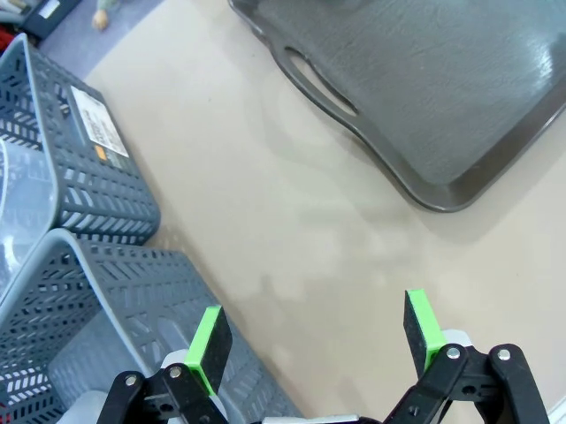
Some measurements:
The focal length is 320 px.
the point at (197,384)/the white label at (99,134) farther from lens: white label at (99,134)
Euclidean the point at (409,29)–the white label at (99,134) (millimetres): 287
distance from camera to the point at (367,247) (millimetres): 234
